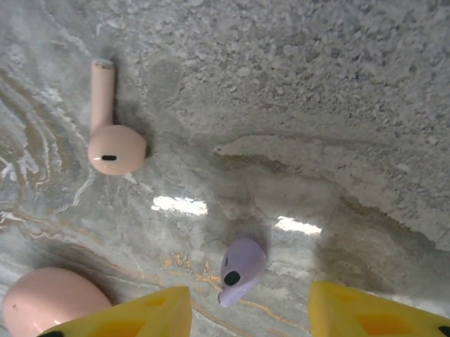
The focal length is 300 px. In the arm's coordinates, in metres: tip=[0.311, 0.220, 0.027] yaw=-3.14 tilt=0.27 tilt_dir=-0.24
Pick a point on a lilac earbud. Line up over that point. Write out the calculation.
Lilac earbud: at (244, 260)
Going straight down, the gripper lands at: (258, 273)
Offset right in the picture: about -0.002 m
Offset up in the picture: about 0.013 m
Picture right, in the arm's axes = (cos(yaw), sin(yaw)) = (cos(-3.14), sin(-3.14)) = (-1.000, -0.002)
Picture up, in the arm's axes = (-sin(yaw), cos(yaw)) = (0.002, -1.000)
Move = offset right * picture right + offset up * picture up = -0.002 * (-1.000, -0.002) + 0.013 * (0.002, -1.000) = (0.002, -0.013) m
Target = tip + move = (0.311, 0.220) + (0.002, -0.013) = (0.313, 0.207) m
Length of the move = sqrt(0.002^2 + (-0.013)^2) = 0.013 m
Already lined up (within 0.02 m)? 0.013 < 0.02, so yes
